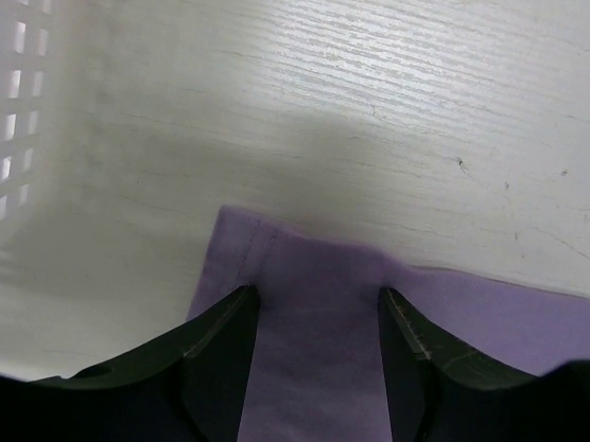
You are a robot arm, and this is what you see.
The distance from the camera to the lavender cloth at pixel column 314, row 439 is 17cm.
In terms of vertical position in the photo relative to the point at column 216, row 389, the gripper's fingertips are further up.
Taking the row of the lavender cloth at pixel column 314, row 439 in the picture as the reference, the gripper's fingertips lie above it.
